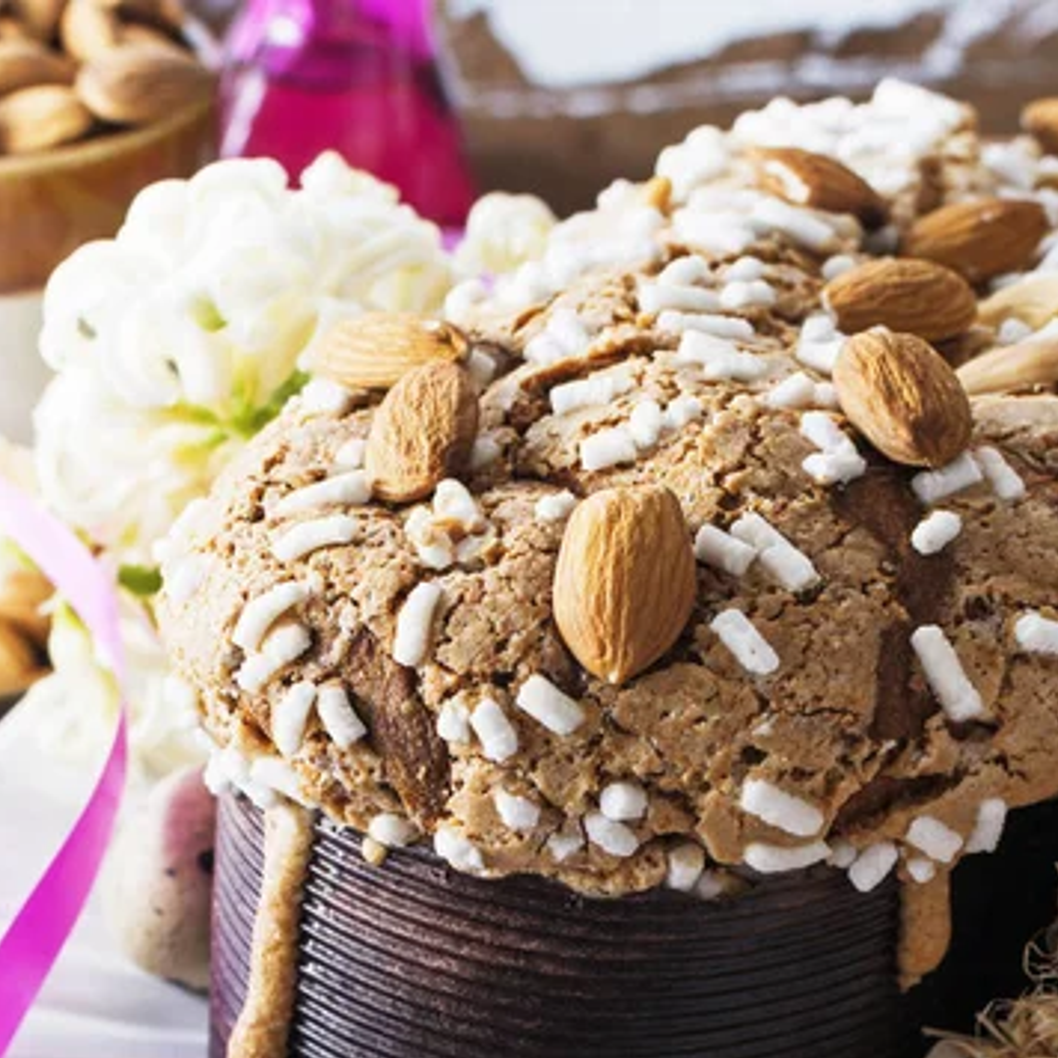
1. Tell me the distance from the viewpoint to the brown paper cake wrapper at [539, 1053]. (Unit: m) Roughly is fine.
roughly 0.45m
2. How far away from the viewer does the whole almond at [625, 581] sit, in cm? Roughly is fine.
roughly 43cm
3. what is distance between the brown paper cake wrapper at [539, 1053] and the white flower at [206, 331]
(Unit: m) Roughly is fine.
roughly 0.12m
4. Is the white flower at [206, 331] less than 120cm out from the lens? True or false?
true
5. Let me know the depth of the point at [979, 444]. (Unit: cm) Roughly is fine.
roughly 46cm
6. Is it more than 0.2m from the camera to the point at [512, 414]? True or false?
true
